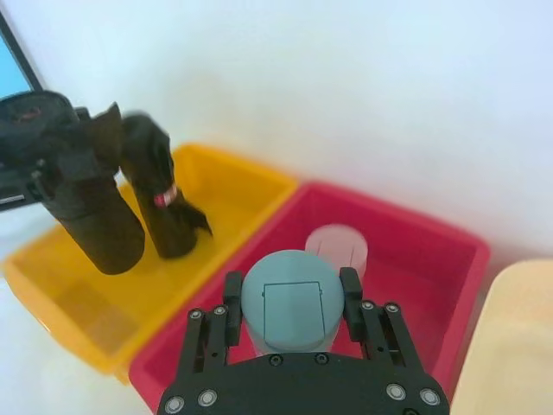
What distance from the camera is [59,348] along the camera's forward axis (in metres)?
0.33

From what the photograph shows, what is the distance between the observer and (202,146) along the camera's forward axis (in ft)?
1.44

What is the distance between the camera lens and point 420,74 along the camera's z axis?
24.3 cm

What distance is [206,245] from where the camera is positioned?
1.307 feet

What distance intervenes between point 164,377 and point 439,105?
281 millimetres

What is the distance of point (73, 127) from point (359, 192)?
0.25 m

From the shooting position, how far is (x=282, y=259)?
0.17 m

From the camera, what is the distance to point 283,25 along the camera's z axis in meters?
0.28

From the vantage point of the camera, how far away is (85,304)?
353mm

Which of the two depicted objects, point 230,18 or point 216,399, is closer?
point 216,399

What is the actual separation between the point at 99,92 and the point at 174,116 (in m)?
0.19

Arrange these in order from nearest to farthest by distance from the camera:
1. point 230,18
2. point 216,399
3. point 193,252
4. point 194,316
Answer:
point 216,399 < point 194,316 < point 230,18 < point 193,252

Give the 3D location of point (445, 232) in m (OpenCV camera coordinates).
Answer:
(0.147, 0.021, 0.291)

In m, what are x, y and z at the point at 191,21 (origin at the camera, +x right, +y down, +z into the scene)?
(-0.083, -0.188, 0.340)

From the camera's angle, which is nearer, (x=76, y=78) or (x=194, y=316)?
(x=194, y=316)

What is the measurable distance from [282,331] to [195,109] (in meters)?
0.35

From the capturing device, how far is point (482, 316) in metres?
0.22
